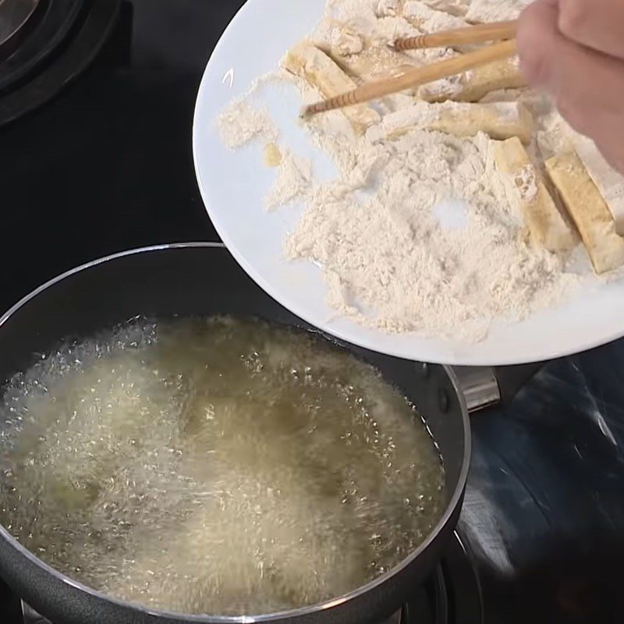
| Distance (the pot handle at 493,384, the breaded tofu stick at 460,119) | 15.0 cm. |
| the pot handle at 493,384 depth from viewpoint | 82.3 cm. |
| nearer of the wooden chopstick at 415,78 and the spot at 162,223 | The wooden chopstick at 415,78. |
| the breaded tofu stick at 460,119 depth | 78.4 cm. |
